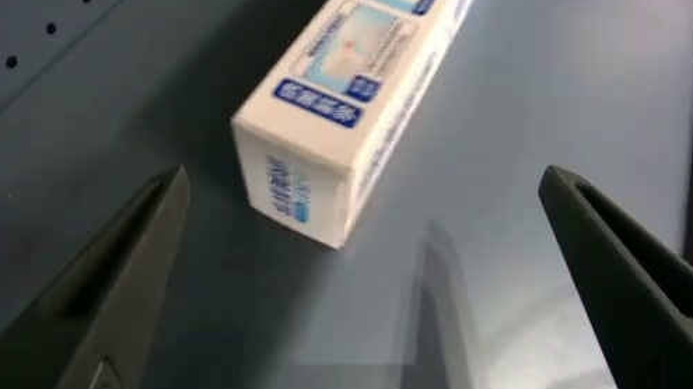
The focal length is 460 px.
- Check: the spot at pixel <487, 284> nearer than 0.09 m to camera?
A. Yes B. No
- B. No
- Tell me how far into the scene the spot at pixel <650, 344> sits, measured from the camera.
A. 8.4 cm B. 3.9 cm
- A. 8.4 cm
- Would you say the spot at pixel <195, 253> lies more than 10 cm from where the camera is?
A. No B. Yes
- B. Yes
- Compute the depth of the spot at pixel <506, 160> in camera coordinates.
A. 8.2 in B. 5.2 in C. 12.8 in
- A. 8.2 in
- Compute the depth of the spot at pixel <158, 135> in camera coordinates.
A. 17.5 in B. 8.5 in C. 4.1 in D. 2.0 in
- B. 8.5 in
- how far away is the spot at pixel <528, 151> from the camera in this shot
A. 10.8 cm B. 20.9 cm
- B. 20.9 cm
